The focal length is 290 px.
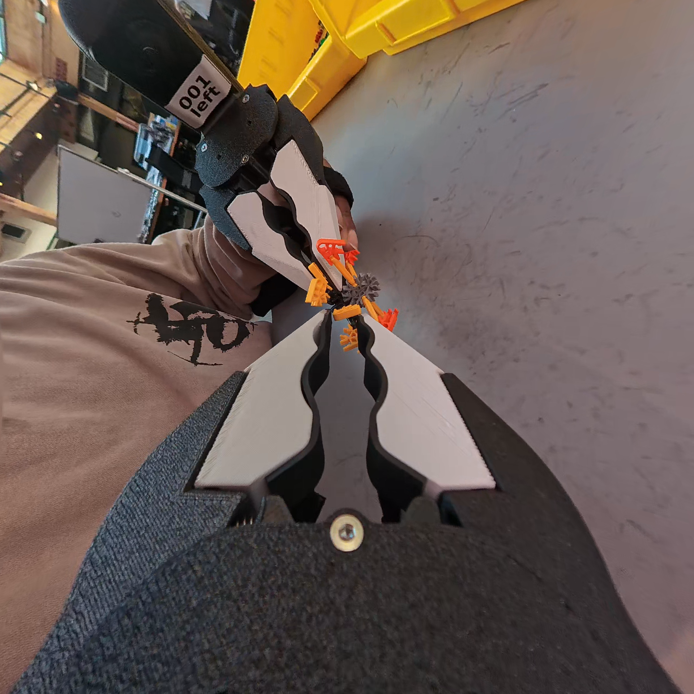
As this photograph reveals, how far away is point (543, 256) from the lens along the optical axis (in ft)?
0.501

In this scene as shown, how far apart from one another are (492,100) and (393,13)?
0.377ft

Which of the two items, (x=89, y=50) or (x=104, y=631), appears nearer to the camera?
(x=104, y=631)

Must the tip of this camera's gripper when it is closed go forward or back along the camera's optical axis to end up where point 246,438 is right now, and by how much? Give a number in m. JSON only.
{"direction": "back", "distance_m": 0.079}

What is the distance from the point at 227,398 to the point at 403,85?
34.2 centimetres

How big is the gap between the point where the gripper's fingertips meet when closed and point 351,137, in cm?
29.9

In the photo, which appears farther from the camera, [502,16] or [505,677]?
[502,16]

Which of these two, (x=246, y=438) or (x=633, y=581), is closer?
(x=246, y=438)

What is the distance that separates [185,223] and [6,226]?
365.5 centimetres

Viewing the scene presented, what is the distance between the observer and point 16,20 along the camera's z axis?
14.500 ft

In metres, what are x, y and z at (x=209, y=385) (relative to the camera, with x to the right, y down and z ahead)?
(-0.139, 0.039, 0.295)

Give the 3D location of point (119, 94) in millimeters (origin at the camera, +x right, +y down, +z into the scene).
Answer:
(-3817, -4249, 4893)

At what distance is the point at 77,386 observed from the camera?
257 millimetres

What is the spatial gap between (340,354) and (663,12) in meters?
0.261

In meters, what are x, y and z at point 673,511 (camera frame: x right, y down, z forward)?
(0.115, 0.058, 0.102)

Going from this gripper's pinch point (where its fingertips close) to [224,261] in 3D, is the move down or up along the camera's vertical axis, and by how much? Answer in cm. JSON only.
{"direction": "up", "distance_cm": 9.0}

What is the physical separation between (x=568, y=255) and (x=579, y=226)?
0.015 m

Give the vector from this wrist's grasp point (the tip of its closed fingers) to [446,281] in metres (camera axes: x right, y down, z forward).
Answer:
(0.067, -0.030, 0.045)

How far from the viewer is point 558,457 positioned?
5.14 inches

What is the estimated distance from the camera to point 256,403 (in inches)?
3.32

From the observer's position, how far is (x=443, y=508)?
6.2cm

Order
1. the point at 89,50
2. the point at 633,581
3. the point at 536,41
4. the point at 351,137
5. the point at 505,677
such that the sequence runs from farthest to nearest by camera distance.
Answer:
the point at 351,137 > the point at 536,41 > the point at 89,50 > the point at 633,581 > the point at 505,677

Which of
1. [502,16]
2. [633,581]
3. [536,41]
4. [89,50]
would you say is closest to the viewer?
[633,581]

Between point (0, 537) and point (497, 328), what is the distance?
1.101 feet

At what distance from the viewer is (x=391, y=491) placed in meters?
0.073

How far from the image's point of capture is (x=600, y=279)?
5.19 inches

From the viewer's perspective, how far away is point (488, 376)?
0.532 feet
